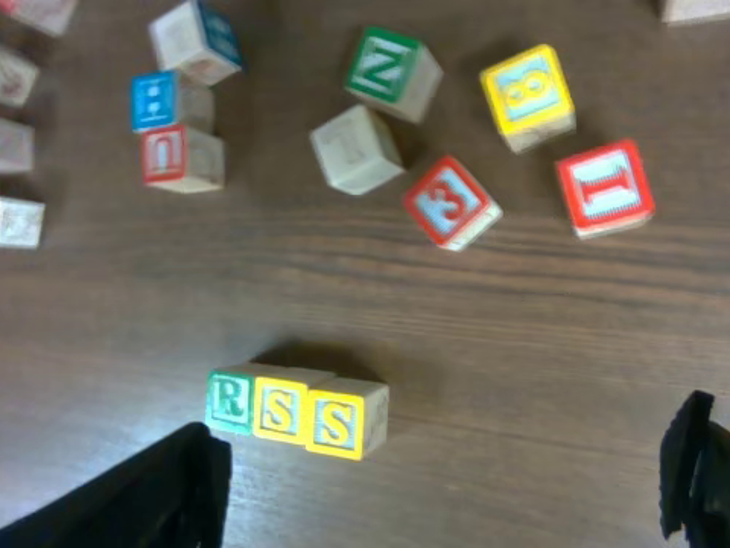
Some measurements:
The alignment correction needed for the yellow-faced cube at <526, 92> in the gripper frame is four centimetres to the right and five centimetres up.
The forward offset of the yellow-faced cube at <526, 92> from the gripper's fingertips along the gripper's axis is fifteen centimetres.
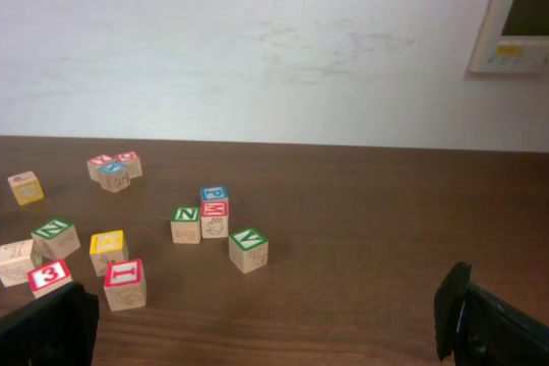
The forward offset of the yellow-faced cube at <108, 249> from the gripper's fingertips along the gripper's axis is nineteen centimetres.
